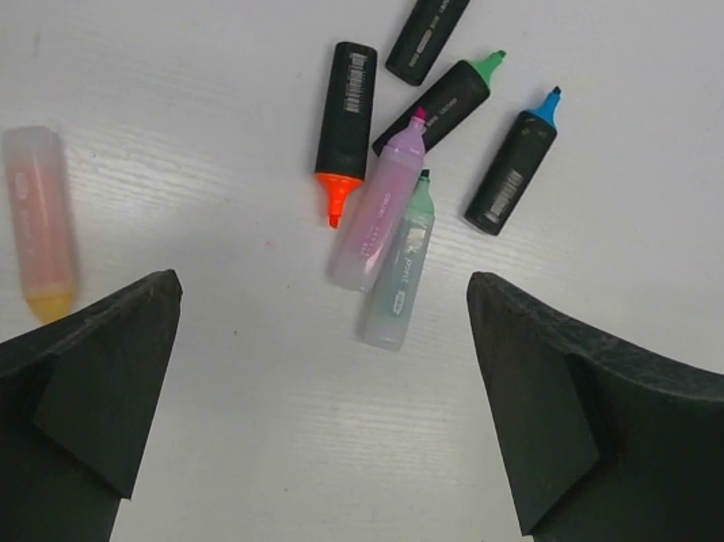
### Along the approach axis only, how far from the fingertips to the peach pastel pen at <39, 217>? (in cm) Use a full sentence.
In the gripper's forward direction, the gap from the tips to the peach pastel pen at <39, 217> measures 8.0cm.

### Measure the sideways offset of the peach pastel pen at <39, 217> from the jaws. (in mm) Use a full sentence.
To be in line with the peach pastel pen at <39, 217>, the fingertips should slide 139mm to the left.

